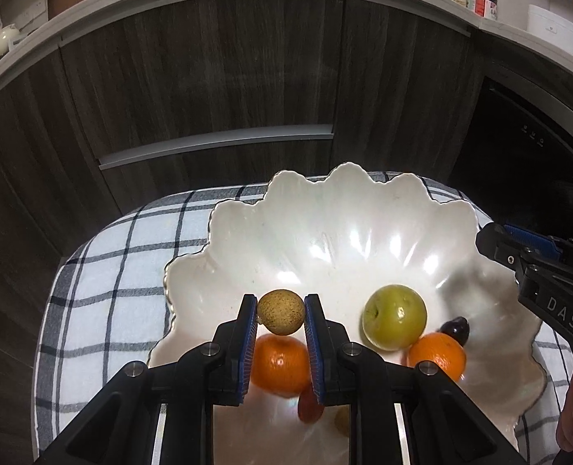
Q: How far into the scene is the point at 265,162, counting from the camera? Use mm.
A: Roughly 588 mm.
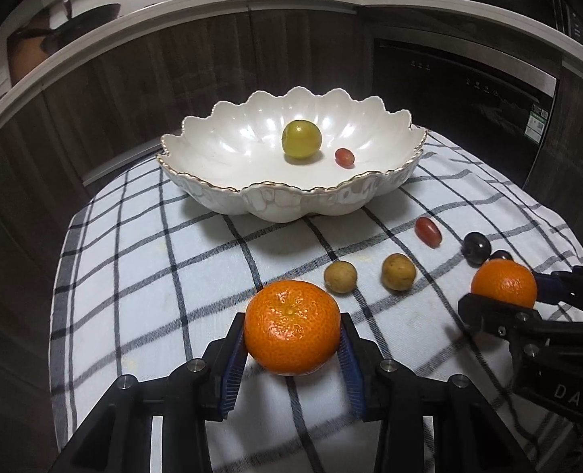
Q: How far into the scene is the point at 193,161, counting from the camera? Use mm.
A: Roughly 258 mm.
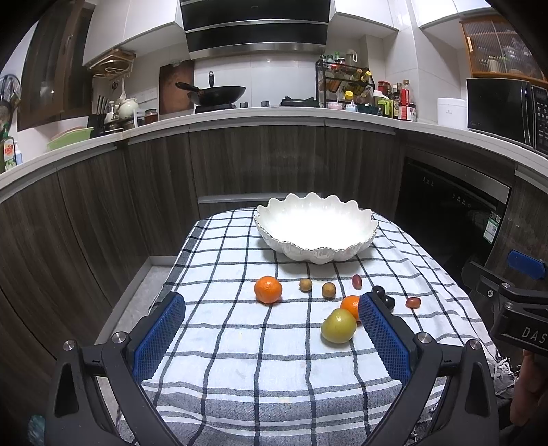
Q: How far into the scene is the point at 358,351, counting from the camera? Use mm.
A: Roughly 234 mm.
